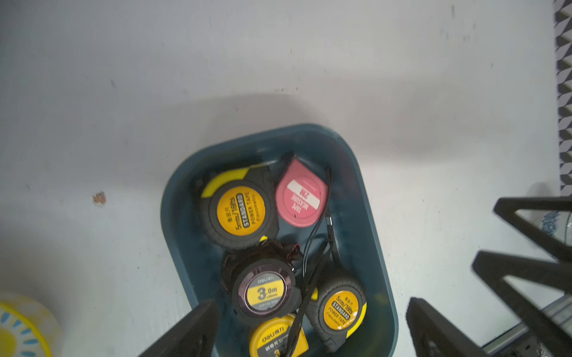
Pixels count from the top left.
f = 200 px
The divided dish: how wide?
No divided dish in this image.
